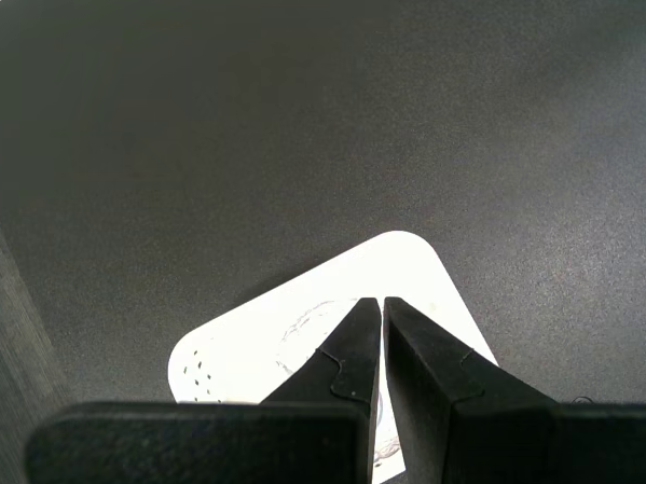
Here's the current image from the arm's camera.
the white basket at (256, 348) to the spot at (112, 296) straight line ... 11.8 centimetres.
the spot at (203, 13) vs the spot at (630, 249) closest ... The spot at (630, 249).
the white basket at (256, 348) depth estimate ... 32.0 centimetres.
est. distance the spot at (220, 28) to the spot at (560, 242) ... 32.7 centimetres.
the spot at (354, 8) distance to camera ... 36.0 centimetres.
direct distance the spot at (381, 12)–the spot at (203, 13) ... 15.3 centimetres.
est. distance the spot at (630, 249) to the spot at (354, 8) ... 29.5 centimetres.
